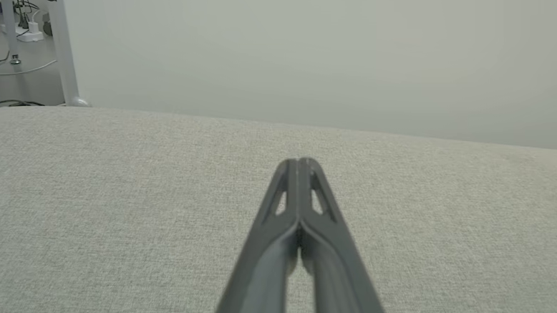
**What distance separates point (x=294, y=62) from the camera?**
approximately 636 mm

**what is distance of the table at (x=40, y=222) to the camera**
approximately 254 mm

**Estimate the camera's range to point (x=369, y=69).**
approximately 643 mm

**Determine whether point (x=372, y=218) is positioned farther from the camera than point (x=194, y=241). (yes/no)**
yes

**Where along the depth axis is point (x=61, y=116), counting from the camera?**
approximately 400 mm

